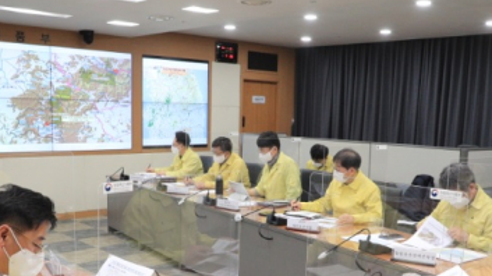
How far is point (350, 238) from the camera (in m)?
2.477
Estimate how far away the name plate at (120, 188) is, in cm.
318.0
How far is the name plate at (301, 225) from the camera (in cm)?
353.1
